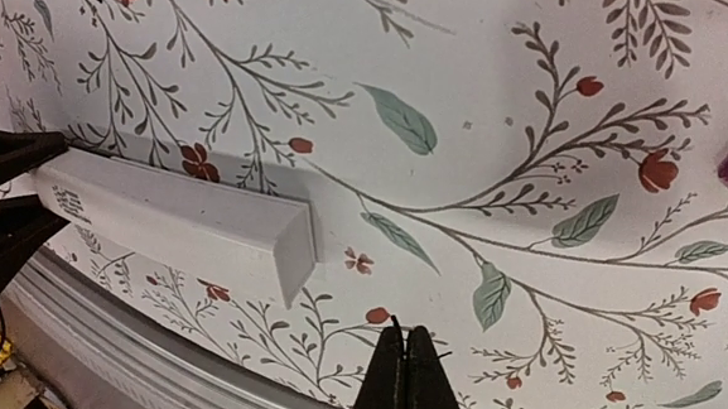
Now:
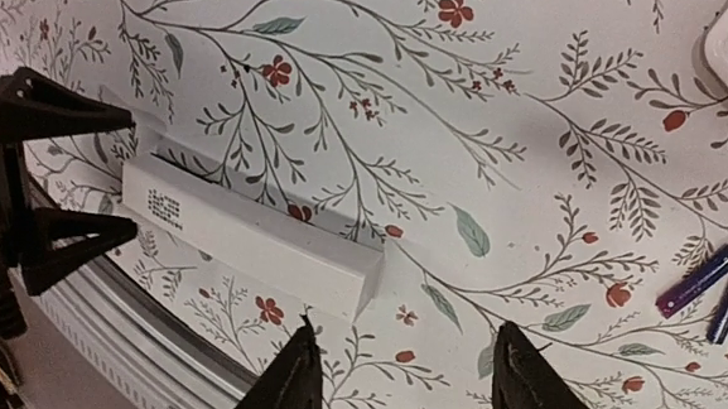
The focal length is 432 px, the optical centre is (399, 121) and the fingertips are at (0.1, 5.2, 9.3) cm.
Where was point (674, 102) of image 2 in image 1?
out of view
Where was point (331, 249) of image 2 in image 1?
[224, 210]
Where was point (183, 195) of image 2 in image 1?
[78, 184]
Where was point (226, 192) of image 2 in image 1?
[115, 163]
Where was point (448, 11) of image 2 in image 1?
out of view
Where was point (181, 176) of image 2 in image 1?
[75, 158]
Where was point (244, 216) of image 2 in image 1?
[132, 194]
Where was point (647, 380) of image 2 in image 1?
[724, 291]
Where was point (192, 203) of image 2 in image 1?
[87, 191]
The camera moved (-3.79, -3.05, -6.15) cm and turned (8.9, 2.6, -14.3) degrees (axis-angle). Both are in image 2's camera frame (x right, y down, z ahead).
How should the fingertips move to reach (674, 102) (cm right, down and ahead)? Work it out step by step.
In image 1: out of view, so can't triangulate
Depth by eye ≈ 15.0 cm
Right of the camera ≈ 11.1 cm
Down from the camera ≈ -0.8 cm
Offset = (right, down, depth) - fingertips = (11.1, -0.8, 15.0) - (0.1, 5.2, 9.3) = (11.0, -6.0, 5.7) cm
Is that point where the fingertips would close? no
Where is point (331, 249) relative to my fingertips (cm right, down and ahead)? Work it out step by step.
In image 1: (224, 210)
Lens distortion: large, but it mostly cancels out here
Corrected for the turn = (224, 210) rotated by (-8.9, -2.6, 14.3) degrees = (167, 232)
Parallax in x = 167 - 331 = -164 px
Pixels from centre = 167 - 399 = -232 px
Depth = (focal length × move right - pixels from centre × move ahead) / parallax = (432 × (-3.79) - (-232) × (-6.15)) / (-164) = (-1637.28 - 1426.8) / (-164) = -3064.08 / (-164) = 18.7 cm
Right of the camera ≈ -3.1 cm
Down from the camera ≈ 5.7 cm
Offset = (right, down, depth) - fingertips = (-3.1, 5.7, 18.7) - (0.1, 5.2, 9.3) = (-3.2, 0.5, 9.4) cm
Is that point where the fingertips would close? no
